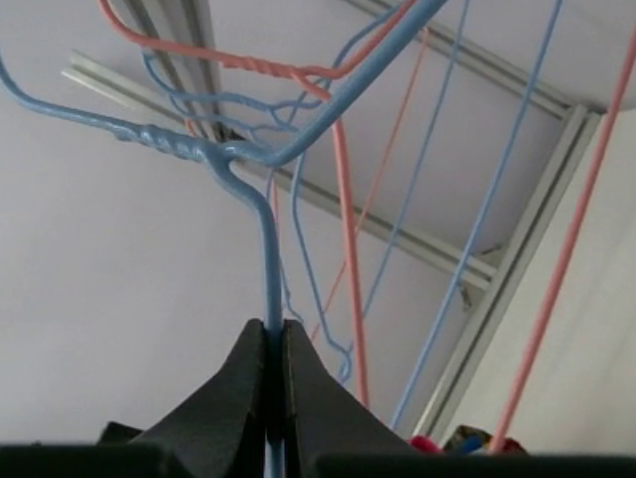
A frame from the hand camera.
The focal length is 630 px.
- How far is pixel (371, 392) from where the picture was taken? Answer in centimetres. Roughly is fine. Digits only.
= 100
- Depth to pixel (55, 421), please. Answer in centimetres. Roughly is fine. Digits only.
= 95
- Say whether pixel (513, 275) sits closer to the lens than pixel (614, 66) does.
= No.
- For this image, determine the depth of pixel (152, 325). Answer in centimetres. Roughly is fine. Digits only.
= 95
